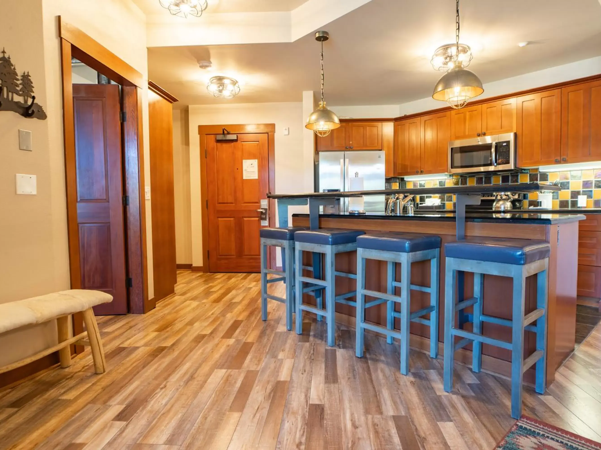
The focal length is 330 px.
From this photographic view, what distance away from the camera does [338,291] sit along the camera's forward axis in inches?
108

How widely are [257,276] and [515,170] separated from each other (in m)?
3.64

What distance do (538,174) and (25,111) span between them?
4.99m

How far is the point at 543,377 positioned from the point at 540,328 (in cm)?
24

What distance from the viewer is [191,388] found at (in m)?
1.75

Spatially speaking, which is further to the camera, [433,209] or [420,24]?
[433,209]

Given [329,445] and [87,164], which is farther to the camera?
[87,164]

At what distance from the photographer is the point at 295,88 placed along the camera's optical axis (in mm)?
4535

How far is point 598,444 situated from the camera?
1.25 metres

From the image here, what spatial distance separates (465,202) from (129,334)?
2.51 m

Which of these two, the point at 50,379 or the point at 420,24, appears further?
the point at 420,24

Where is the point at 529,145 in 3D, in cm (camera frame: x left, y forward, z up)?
(-271, 387, 94)

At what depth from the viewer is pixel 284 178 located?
507cm

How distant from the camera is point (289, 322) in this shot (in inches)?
102

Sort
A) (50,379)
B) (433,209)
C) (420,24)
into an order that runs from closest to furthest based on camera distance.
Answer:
1. (50,379)
2. (420,24)
3. (433,209)

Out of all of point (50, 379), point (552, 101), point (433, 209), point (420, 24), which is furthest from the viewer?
point (433, 209)

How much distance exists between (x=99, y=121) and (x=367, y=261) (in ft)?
8.51

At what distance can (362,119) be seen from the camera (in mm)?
5070

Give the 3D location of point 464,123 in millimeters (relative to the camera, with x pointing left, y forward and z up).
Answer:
(-2201, 4422, 1361)

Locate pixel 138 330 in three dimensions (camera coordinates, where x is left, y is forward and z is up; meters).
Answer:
(1.25, 2.65, -0.82)

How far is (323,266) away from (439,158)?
111 inches

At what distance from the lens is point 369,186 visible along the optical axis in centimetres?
491

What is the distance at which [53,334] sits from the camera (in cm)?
204
